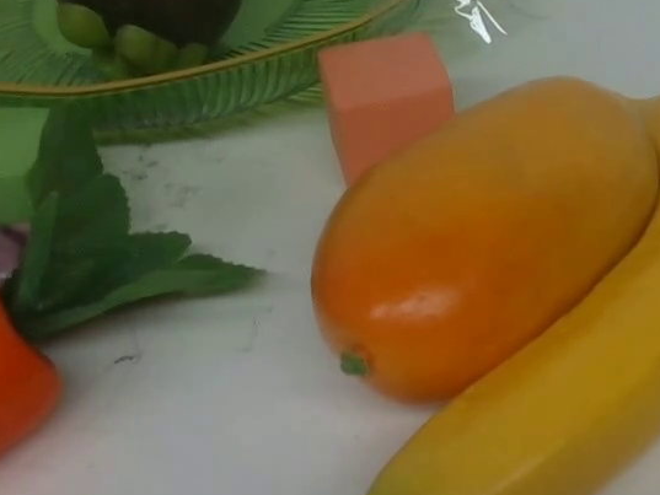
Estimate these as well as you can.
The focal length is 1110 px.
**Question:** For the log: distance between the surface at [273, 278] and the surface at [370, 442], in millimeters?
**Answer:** 68 mm.

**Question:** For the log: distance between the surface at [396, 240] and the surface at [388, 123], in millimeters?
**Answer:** 79 mm.

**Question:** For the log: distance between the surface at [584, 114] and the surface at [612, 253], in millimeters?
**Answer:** 39 mm.

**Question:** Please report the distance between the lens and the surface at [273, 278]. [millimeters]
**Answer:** 322 mm.

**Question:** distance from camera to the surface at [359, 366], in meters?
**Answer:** 0.248 m.

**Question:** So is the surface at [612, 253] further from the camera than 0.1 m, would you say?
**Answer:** Yep.

